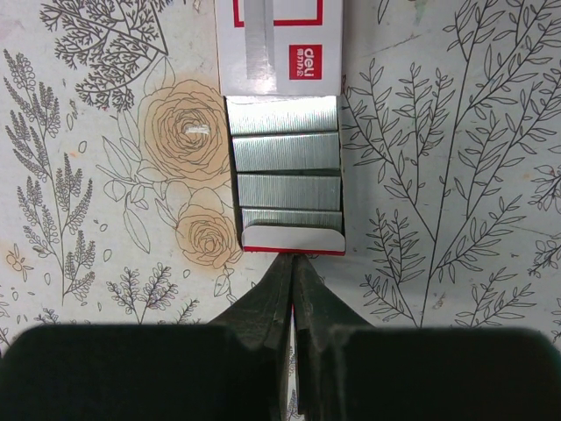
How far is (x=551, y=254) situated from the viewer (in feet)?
0.430

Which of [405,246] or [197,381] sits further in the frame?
[405,246]

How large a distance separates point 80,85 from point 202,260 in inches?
3.20

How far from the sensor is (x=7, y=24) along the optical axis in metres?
0.141

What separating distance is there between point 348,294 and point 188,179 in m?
0.078

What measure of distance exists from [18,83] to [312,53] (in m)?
0.115

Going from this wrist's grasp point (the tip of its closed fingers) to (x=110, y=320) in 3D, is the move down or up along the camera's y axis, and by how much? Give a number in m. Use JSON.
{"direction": "down", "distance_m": 0.032}

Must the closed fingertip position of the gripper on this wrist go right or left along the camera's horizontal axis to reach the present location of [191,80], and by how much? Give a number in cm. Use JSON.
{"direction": "left", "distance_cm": 3.6}

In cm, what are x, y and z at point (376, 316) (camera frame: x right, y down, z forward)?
(3.9, 4.3, 15.3)

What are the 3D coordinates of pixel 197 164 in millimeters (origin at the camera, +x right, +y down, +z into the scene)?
(-31, -17, 145)

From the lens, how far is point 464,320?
147 millimetres

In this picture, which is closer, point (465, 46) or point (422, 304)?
point (465, 46)

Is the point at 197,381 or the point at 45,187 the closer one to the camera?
the point at 197,381

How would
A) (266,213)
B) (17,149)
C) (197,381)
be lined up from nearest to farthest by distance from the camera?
(197,381)
(266,213)
(17,149)

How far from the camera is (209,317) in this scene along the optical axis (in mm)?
170

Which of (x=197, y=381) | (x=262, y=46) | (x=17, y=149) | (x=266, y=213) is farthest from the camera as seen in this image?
(x=17, y=149)

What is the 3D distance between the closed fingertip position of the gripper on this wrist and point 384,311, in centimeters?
4.3

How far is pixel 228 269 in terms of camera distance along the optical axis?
0.159 meters

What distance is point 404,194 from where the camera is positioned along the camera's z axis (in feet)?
0.440

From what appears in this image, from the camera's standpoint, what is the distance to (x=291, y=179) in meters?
0.130

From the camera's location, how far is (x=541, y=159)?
121 mm

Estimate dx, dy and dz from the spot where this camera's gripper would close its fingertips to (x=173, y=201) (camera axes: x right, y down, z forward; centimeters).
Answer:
(-4.7, -2.4, 0.4)

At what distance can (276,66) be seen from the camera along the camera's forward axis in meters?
0.116

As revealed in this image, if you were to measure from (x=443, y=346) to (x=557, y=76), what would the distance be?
120 mm

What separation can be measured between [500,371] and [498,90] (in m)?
0.113

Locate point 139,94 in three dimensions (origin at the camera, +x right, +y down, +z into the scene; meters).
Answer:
(-0.051, -0.042, 0.140)

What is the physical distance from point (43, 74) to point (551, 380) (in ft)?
0.565
